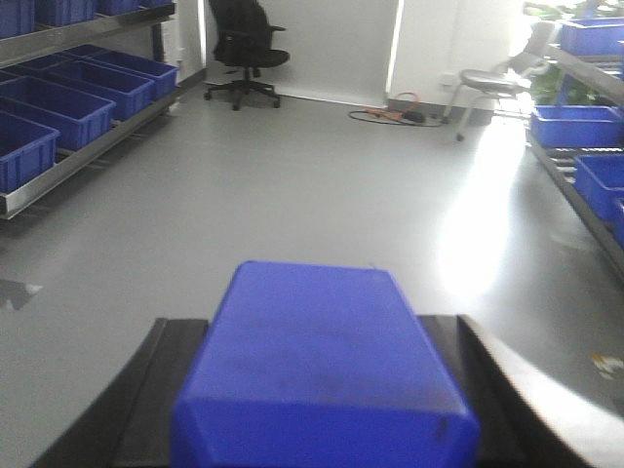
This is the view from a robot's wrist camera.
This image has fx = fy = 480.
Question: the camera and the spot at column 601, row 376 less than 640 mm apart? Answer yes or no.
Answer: no

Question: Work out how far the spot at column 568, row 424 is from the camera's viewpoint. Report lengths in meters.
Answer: Approximately 0.070 m.

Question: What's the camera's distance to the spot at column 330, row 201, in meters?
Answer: Somewhere near 2.517 m.

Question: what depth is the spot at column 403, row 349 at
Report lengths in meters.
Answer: It's 0.084 m away.

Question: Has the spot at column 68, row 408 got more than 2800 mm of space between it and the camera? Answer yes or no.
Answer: no

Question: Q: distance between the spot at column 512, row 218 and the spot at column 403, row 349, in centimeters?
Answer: Just about 261.8 cm.

